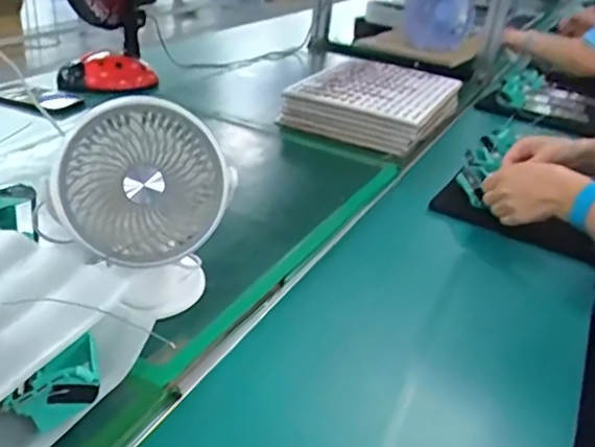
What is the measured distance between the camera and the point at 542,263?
0.813 metres

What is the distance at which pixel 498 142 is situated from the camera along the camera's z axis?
102.9 centimetres

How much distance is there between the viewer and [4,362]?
390 millimetres

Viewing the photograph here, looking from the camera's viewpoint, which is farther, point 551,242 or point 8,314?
point 551,242

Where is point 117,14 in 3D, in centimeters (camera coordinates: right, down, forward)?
(-34.2, -39.7, 115.7)

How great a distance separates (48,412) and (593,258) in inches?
27.15

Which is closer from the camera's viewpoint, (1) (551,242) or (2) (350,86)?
(1) (551,242)

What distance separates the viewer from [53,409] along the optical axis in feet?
1.374

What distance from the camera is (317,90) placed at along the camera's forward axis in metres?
1.051

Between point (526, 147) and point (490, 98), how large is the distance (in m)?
0.634

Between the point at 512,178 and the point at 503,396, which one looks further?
the point at 503,396

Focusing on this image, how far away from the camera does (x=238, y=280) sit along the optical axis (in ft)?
2.190

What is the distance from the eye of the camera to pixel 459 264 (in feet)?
2.788

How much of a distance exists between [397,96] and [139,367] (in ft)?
2.369

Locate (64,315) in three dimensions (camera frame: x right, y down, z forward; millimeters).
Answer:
(-163, 64, 425)

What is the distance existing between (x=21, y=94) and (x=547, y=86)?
47.90 inches

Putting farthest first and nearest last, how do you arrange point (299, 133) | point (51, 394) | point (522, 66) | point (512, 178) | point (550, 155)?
1. point (522, 66)
2. point (299, 133)
3. point (550, 155)
4. point (512, 178)
5. point (51, 394)

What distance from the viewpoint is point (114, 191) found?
495mm

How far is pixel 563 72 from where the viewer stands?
5.252ft

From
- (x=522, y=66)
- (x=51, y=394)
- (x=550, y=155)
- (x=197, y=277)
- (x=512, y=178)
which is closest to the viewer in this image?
(x=51, y=394)

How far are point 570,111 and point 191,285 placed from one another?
1.146 meters

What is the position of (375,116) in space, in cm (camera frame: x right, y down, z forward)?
(12.7, -17.5, 99.6)

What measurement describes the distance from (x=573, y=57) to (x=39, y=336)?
1450 mm
